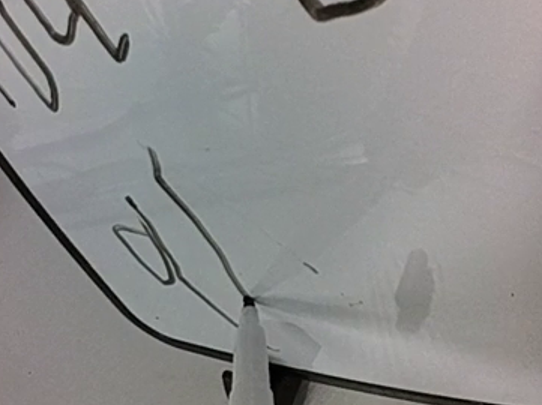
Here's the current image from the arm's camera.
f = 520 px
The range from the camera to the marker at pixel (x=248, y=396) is 10.7 cm.
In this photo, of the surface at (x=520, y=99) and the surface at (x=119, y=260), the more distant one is the surface at (x=119, y=260).
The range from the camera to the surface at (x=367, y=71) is 7.4 cm.
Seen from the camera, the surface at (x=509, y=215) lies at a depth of 8.1 cm.
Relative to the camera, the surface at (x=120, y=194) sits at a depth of 13.1 cm.
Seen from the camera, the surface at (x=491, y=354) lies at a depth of 11.2 cm.
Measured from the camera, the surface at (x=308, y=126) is 8.7 cm away.
